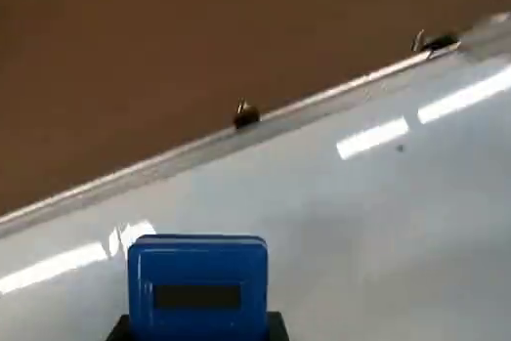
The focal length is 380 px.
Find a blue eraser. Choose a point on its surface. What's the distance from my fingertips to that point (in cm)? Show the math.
Where the fingertips would meet: pixel (203, 325), depth ≈ 15.6 cm
Blue eraser: pixel (196, 290), depth ≈ 13.1 cm
Ahead = object depth - fingertip depth = 13.1 - 15.6 = -2.5 cm
Right of the fingertips ≈ -0.1 cm
Down from the fingertips ≈ -2.1 cm
Straight-line distance = sqrt(ahead^2 + right^2 + down^2) = sqrt((-2.5)^2 + (-0.1)^2 + (-2.1)^2) = 3.3 cm
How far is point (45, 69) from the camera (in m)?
0.276
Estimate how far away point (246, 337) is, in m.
0.131
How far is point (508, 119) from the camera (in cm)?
21.3
